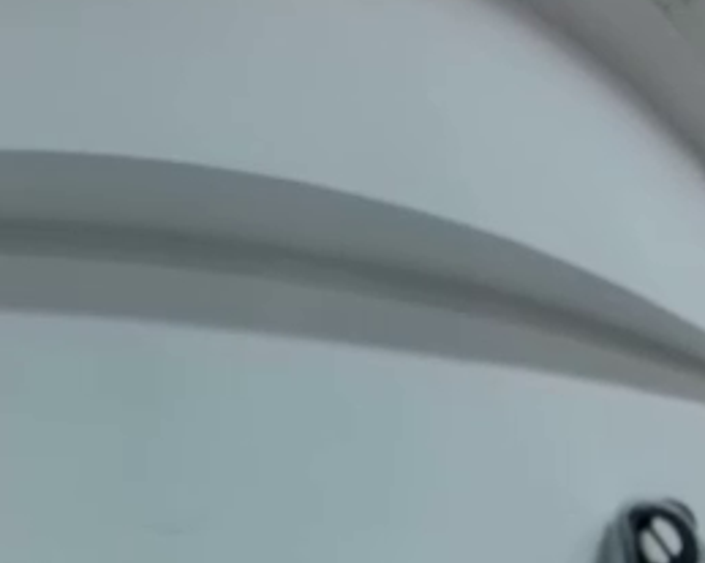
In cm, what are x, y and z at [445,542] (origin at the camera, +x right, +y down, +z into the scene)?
(17.0, 39.5, 58.2)

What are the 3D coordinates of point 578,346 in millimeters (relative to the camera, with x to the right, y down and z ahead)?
(540, 130, 981)

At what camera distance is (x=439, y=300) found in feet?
2.646

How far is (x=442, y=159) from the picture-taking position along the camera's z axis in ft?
2.391

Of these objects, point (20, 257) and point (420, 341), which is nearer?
point (20, 257)

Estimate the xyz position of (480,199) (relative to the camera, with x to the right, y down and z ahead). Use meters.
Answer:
(0.212, -0.137, 0.723)

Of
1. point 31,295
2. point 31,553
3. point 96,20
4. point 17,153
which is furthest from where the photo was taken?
point 96,20

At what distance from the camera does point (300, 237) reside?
66.3 centimetres

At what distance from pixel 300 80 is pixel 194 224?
0.296 m

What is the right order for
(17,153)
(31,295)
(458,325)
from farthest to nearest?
(458,325) > (31,295) > (17,153)

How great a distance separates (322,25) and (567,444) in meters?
0.960

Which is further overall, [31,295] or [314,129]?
[314,129]

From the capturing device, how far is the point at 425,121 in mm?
771

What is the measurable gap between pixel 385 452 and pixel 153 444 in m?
0.346

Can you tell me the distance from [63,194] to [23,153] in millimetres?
87

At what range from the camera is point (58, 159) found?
1.395 ft

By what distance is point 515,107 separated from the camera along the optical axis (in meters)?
1.017

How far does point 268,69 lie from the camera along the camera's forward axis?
65.4 cm

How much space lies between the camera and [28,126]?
0.413 meters

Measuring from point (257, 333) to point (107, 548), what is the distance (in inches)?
14.40

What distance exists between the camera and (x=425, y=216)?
2.120ft

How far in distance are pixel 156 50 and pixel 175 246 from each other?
0.313 meters

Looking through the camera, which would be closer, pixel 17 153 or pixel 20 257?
pixel 17 153
